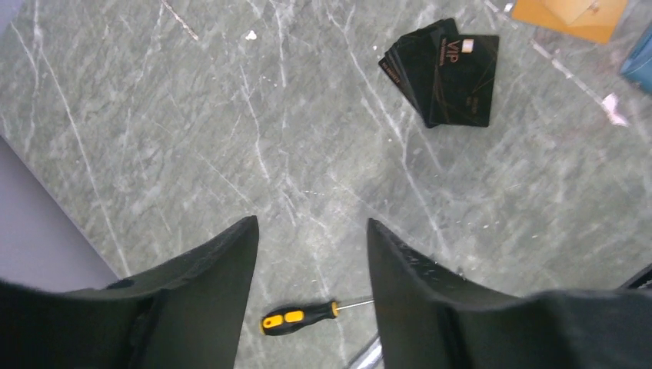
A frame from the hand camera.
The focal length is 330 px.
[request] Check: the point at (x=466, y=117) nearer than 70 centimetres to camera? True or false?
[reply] True
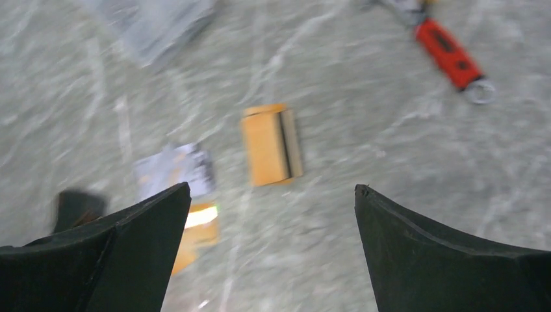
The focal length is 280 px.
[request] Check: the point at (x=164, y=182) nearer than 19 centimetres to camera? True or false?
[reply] False
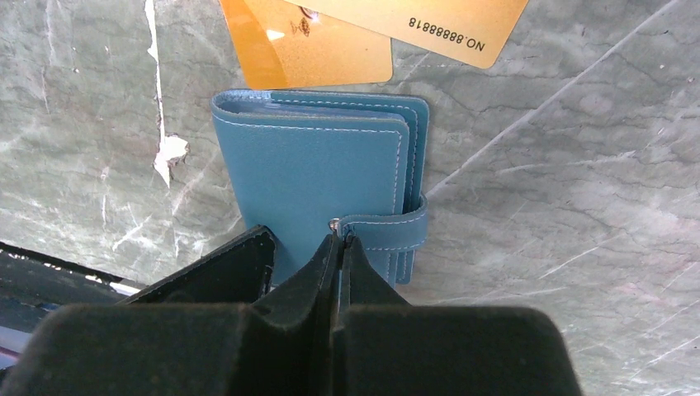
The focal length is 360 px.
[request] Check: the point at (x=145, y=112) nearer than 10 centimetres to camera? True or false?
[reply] False
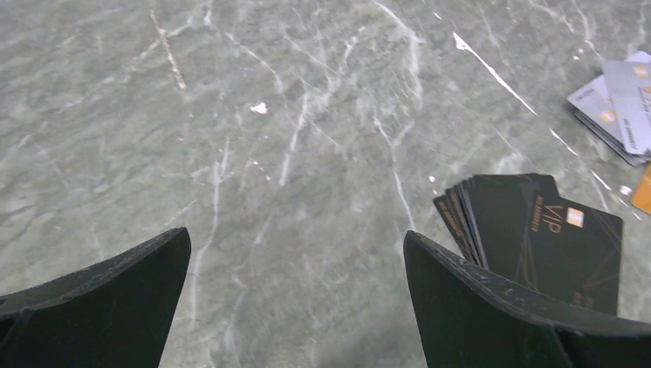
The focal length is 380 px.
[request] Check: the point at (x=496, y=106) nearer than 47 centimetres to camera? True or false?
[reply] True
